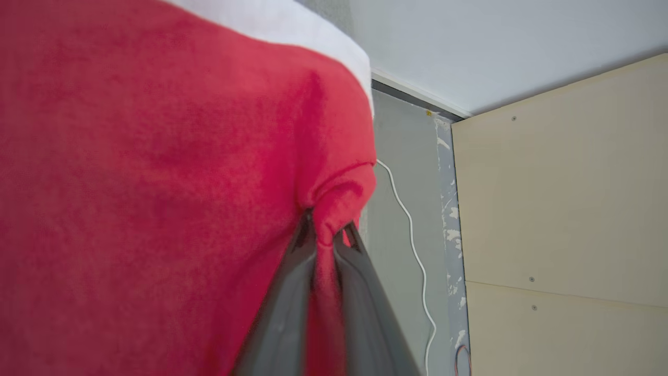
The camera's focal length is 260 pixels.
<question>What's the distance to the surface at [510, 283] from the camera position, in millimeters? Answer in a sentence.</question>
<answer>The depth of the surface at [510, 283] is 626 mm.</answer>
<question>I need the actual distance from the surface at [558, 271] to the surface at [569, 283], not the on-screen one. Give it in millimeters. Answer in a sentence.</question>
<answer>The distance from the surface at [558, 271] to the surface at [569, 283] is 29 mm.</answer>
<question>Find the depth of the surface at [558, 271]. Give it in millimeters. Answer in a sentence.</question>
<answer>In this image, the depth of the surface at [558, 271] is roughly 552 mm.</answer>
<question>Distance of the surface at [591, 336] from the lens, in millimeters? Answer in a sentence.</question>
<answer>The surface at [591, 336] lies at roughly 505 mm from the camera.</answer>
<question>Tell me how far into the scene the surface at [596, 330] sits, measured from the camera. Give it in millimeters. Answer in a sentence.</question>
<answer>Along the camera's viewing axis, the surface at [596, 330] is 498 mm out.</answer>
